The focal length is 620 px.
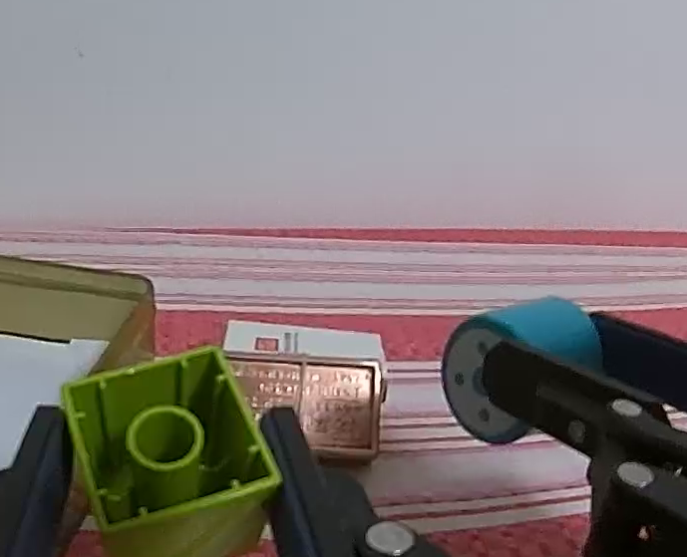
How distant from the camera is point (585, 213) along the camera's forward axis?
569 millimetres

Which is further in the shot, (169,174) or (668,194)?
(668,194)

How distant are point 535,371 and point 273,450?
74mm

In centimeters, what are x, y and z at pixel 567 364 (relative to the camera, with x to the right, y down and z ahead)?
(5.6, 2.0, 14.2)

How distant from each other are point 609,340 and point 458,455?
111 millimetres

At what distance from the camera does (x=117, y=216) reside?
454 mm

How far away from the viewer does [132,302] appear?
272mm

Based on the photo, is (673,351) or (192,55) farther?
(192,55)

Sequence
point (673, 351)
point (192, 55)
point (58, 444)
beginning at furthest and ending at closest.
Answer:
point (192, 55)
point (673, 351)
point (58, 444)

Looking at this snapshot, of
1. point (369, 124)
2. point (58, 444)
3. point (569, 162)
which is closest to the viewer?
point (58, 444)

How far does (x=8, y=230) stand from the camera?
17.01 inches

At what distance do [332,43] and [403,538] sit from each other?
16.34 inches

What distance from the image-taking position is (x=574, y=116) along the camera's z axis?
0.519 metres

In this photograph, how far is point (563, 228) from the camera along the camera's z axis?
56.9 centimetres

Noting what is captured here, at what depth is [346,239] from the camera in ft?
1.573

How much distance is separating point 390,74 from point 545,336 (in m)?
0.341

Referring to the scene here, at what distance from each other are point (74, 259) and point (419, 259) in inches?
9.93

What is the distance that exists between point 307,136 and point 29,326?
0.862 feet

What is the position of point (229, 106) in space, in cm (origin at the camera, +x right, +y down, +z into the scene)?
(-8.1, -12.9, 44.1)

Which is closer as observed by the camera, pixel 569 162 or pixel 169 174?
pixel 169 174

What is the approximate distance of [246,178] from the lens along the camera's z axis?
0.469m

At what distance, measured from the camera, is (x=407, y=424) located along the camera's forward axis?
282mm

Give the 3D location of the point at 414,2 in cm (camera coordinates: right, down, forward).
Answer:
(6.5, -20.8, 44.0)
